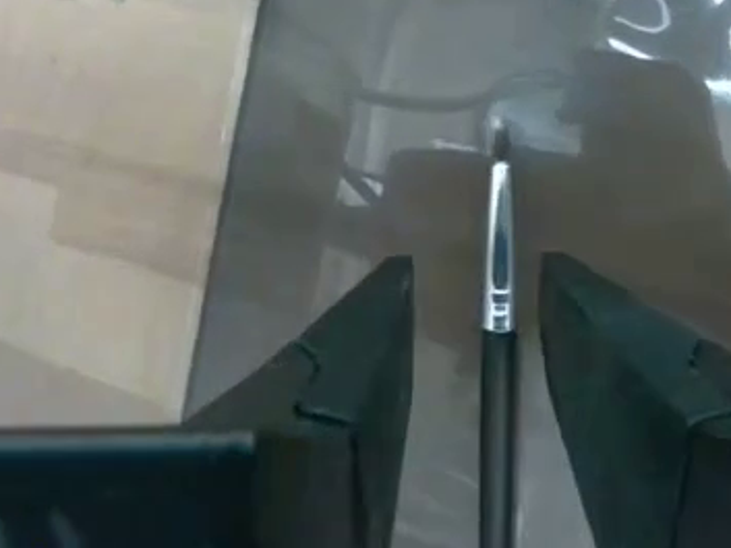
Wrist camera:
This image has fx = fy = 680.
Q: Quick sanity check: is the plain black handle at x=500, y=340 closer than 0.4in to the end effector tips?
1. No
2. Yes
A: 1.
